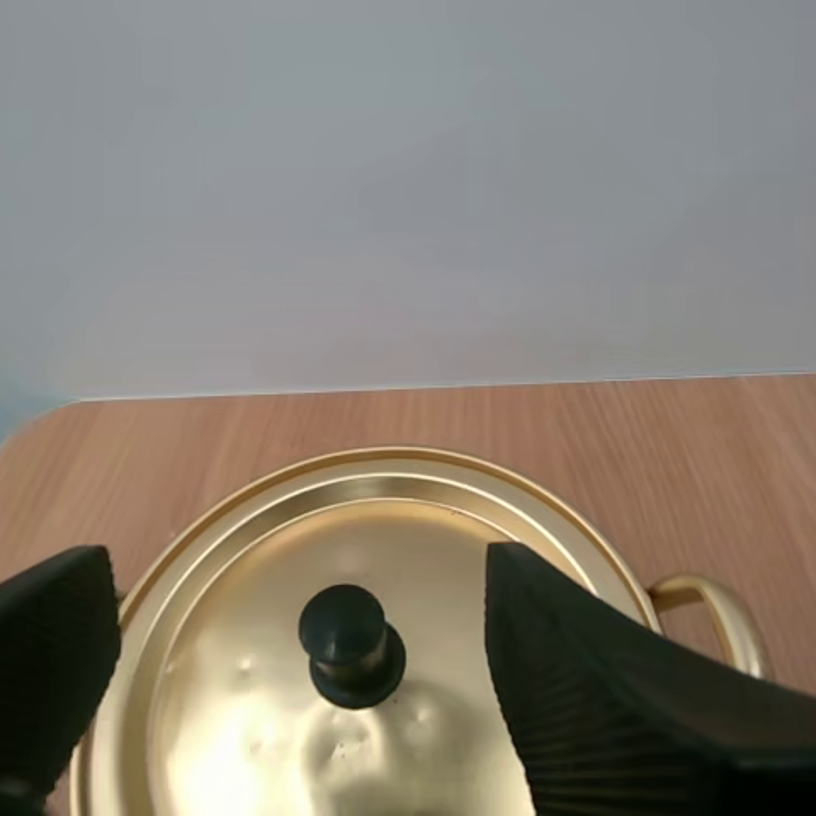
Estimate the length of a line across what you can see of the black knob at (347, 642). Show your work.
True size ≈ 3.4 cm
Edges: (323, 592), (377, 702)
Size in the image = √((377 - 323)² + (702 - 592)²) = 123 px
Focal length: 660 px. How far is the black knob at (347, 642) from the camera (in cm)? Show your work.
Distance = focal length · true size / size in the image = 660 · 3.4 / 123 = 18.2 cm
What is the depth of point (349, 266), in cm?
31.6
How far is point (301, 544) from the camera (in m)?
0.23
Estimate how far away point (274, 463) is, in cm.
35.0
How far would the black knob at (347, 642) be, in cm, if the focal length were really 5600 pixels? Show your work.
Distance = focal length · true size / size in the image = 5600 · 3.4 / 123 = 154.8 cm
